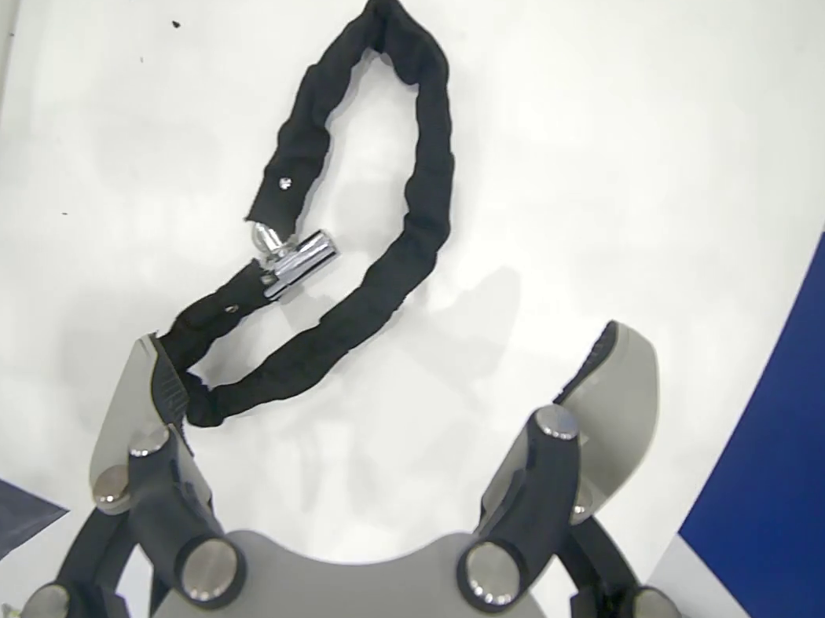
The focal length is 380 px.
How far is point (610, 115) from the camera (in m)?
0.199
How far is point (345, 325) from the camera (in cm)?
21.2
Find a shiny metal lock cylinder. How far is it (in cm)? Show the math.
Location: (297, 265)
Endpoints: (258, 263), (335, 248)
Size in the image = √((335 - 258)² + (263 - 248)²) = 78 px
Real size ≈ 4.6 cm
Distance from the camera = focal length × real size / size in the image = 380 × 4.6 / 78 = 22.4 cm
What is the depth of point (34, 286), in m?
0.253
